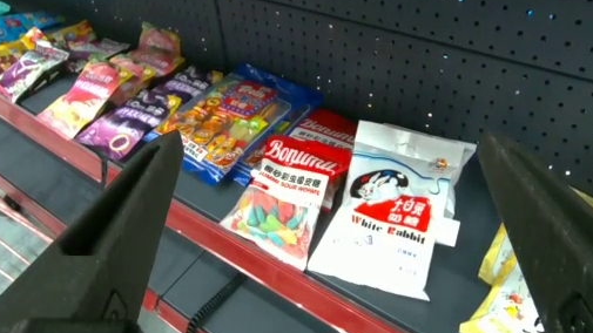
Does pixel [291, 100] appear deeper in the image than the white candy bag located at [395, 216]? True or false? true
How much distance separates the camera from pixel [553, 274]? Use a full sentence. The camera sees pixel [553, 274] at a depth of 0.09 m.
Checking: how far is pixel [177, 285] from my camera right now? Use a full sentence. The distance from the camera to pixel [177, 285] comes out to 0.85 m.
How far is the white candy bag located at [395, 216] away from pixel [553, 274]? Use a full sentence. The distance separating the white candy bag located at [395, 216] and pixel [553, 274] is roughly 0.38 m.
